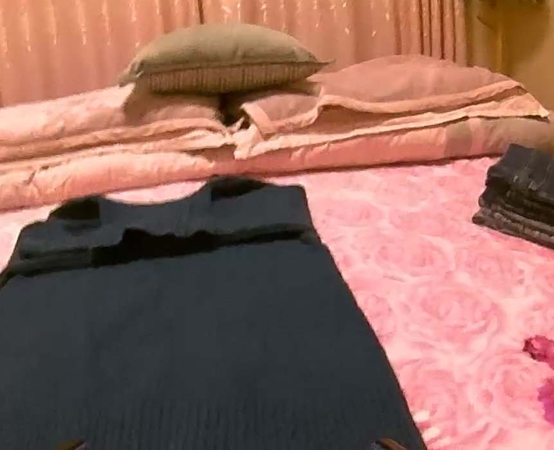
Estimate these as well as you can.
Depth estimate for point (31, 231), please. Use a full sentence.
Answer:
The scene depth at point (31, 231) is 714 mm.
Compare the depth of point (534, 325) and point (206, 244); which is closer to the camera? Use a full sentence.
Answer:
Of point (534, 325) and point (206, 244), the camera is closer to point (534, 325).
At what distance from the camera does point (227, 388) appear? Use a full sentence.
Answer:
Point (227, 388) sits 381 mm from the camera.
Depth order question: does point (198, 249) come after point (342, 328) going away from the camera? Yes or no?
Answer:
Yes.
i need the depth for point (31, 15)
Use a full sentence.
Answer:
Point (31, 15) appears at a camera distance of 1831 mm.
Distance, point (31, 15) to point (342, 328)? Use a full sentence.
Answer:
Point (31, 15) and point (342, 328) are 2092 mm apart.
